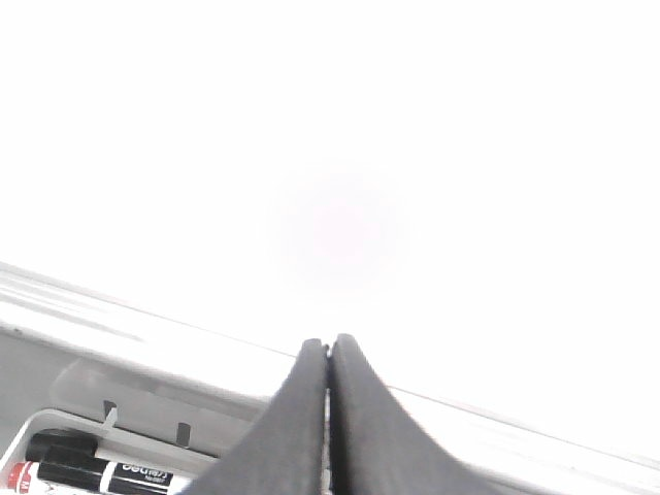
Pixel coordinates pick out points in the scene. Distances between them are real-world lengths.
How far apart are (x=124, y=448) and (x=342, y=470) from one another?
0.788 feet

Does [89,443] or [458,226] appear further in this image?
[89,443]

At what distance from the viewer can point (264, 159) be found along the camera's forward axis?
22.8 cm

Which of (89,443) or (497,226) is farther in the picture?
(89,443)

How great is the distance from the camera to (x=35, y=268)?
226 millimetres

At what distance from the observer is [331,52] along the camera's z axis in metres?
0.228

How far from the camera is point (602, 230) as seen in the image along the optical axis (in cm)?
22.8

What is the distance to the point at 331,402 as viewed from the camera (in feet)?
0.303

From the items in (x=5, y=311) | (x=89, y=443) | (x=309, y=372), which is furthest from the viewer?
(x=89, y=443)

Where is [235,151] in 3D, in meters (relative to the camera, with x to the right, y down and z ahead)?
(-0.044, -0.039, 0.228)

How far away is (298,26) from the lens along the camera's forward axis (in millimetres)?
227

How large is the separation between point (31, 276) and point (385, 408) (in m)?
0.200

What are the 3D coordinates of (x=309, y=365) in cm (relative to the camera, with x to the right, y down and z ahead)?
(-0.5, 2.5, 9.7)

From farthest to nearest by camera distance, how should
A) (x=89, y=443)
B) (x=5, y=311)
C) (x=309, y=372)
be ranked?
(x=89, y=443)
(x=5, y=311)
(x=309, y=372)

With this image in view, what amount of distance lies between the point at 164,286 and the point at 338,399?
15.9 cm

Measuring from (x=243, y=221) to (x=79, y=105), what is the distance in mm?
90

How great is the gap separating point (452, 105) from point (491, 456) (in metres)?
0.153

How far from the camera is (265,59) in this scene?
0.748ft

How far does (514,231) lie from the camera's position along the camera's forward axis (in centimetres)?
22.8

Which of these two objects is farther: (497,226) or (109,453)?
(109,453)

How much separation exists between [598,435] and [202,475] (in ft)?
0.706

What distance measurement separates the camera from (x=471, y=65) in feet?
0.746

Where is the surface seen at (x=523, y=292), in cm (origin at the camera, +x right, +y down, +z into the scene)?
(8.5, 2.5, 22.7)
